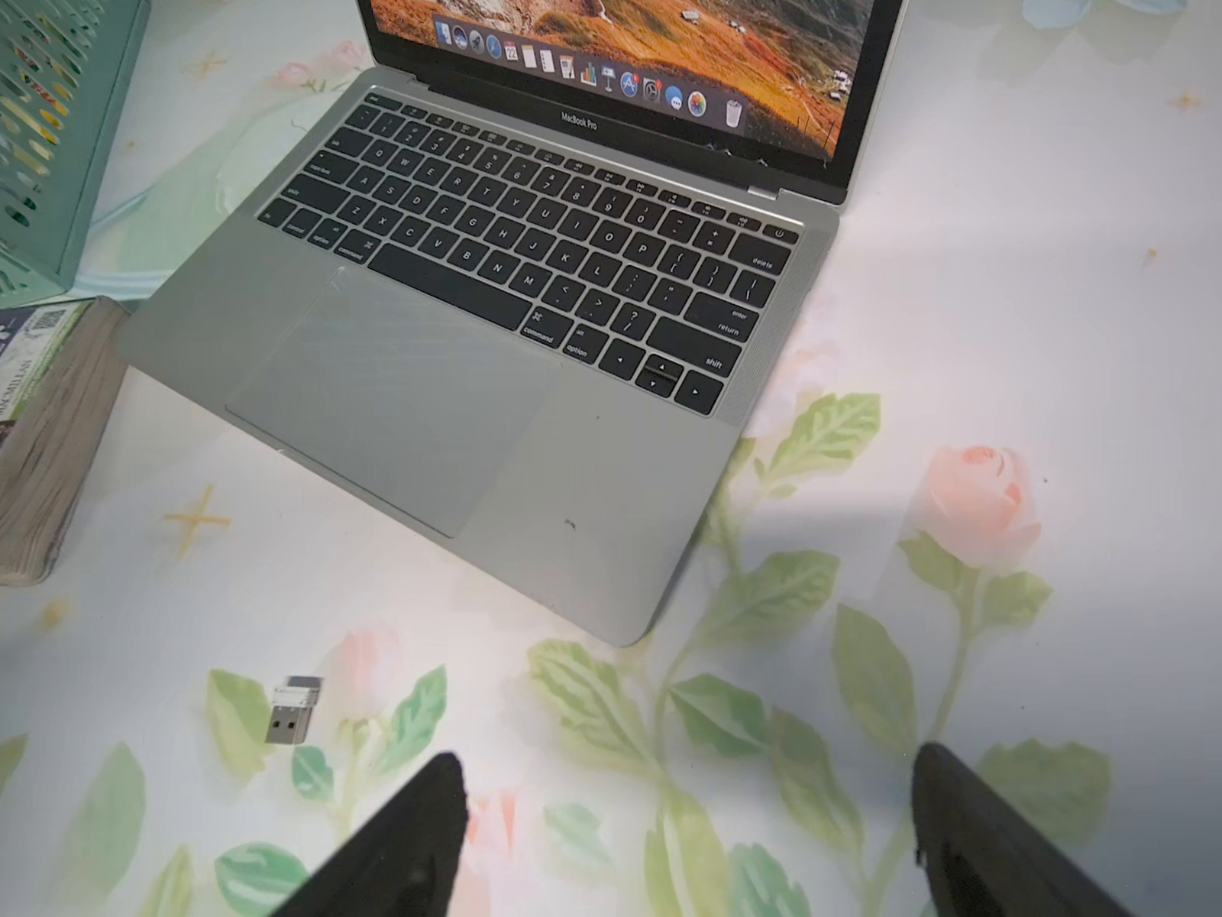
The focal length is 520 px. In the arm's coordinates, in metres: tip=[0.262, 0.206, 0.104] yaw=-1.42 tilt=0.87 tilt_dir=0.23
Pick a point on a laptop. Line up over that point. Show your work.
Laptop: at (486, 307)
Going straight down, the gripper lands at: (702, 742)
Error right in the picture: about -0.102 m
Error up in the picture: about 0.176 m
Picture right, in the arm's axes = (cos(yaw), sin(yaw)) = (cos(-1.42), sin(-1.42)) = (0.150, -0.989)
Picture up, in the arm's axes = (-sin(yaw), cos(yaw)) = (0.989, 0.150)
Move = error right * picture right + error up * picture up = -0.102 * (0.150, -0.989) + 0.176 * (0.989, 0.150) = (0.159, 0.127) m
New position = tip + move = (0.262, 0.206) + (0.159, 0.127) = (0.421, 0.333) m
Distance to move = sqrt(0.159^2 + 0.127^2) = 0.203 m
Lined up before moving (within 0.02 m)? 0.203 >= 0.02, so no
